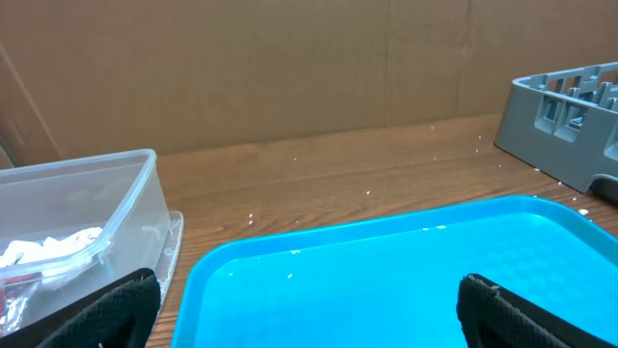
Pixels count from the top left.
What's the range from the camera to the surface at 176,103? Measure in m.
The camera is 0.570 meters from the surface at 176,103.
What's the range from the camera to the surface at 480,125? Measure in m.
The camera is 0.597 meters from the surface at 480,125.
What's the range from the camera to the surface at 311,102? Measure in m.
The camera is 0.593 meters from the surface at 311,102.
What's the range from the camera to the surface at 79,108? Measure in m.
The camera is 0.560 meters from the surface at 79,108.
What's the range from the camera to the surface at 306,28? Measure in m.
The camera is 0.527 meters from the surface at 306,28.
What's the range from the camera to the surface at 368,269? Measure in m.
The camera is 0.314 meters from the surface at 368,269.
